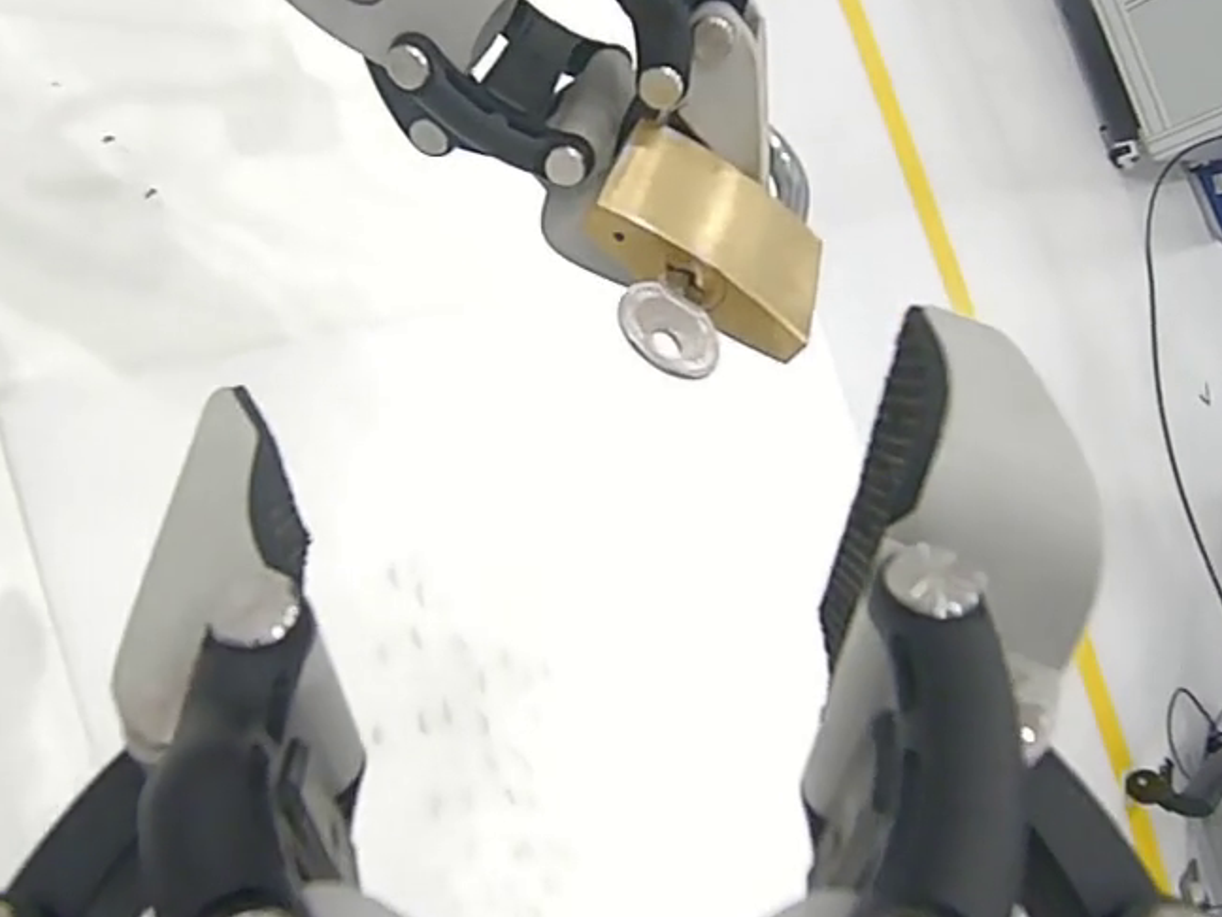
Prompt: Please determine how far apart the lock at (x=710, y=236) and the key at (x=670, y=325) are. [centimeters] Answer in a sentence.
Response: The key at (x=670, y=325) lies at a distance from the lock at (x=710, y=236) of about 1.7 centimeters.

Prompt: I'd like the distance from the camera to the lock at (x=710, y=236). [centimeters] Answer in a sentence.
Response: The camera sees the lock at (x=710, y=236) at a depth of 15.7 centimeters.

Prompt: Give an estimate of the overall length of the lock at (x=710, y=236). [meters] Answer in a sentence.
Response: Physically, the lock at (x=710, y=236) is about 0.044 meters in length.

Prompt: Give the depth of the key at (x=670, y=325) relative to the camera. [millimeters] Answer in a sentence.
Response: Looking through the camera, the key at (x=670, y=325) is about 155 millimeters away.

